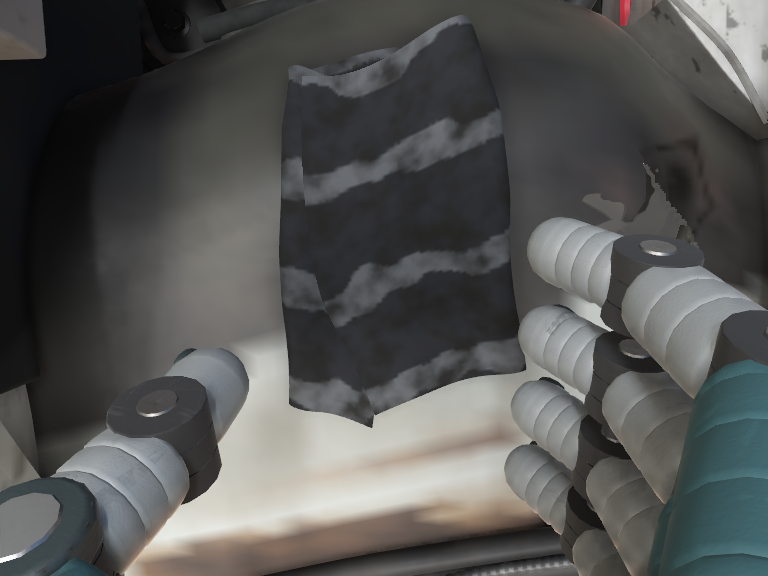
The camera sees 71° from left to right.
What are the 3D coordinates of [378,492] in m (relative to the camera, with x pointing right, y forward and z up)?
(-0.002, 0.234, -0.088)

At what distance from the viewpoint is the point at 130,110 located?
0.23 meters

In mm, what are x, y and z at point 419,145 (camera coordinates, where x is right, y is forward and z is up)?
(14, 208, 55)

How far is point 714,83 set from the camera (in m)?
0.26

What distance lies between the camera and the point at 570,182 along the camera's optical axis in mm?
216

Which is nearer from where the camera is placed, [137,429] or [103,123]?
[137,429]

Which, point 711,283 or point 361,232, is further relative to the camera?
point 361,232

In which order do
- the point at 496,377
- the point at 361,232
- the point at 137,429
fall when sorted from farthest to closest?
the point at 496,377 → the point at 361,232 → the point at 137,429

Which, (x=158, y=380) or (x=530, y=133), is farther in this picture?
(x=530, y=133)

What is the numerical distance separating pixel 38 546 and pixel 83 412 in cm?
16.0

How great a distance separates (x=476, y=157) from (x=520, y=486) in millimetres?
116

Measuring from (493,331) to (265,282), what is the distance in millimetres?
93

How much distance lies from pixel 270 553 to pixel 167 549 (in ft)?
0.14

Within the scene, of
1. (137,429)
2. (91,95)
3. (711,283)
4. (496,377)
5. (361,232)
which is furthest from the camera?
(91,95)

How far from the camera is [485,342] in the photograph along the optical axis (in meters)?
0.22

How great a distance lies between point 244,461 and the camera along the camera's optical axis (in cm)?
22.9

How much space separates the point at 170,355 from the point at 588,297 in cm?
17.1

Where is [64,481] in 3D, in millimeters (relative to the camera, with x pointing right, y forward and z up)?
(-57, 96, -34)

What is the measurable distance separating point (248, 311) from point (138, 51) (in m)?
0.21

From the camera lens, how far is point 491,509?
24.2 cm

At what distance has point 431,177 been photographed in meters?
0.21

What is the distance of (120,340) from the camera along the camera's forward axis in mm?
219

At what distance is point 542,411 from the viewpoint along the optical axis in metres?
0.14
